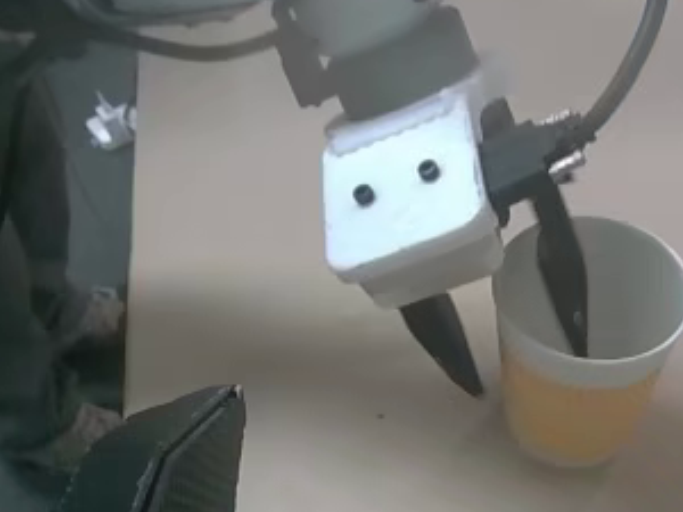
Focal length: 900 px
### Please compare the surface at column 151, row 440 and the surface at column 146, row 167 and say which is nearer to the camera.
surface at column 151, row 440

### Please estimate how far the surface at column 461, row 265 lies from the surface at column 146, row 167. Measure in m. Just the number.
0.320

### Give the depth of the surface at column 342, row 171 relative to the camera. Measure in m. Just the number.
0.265

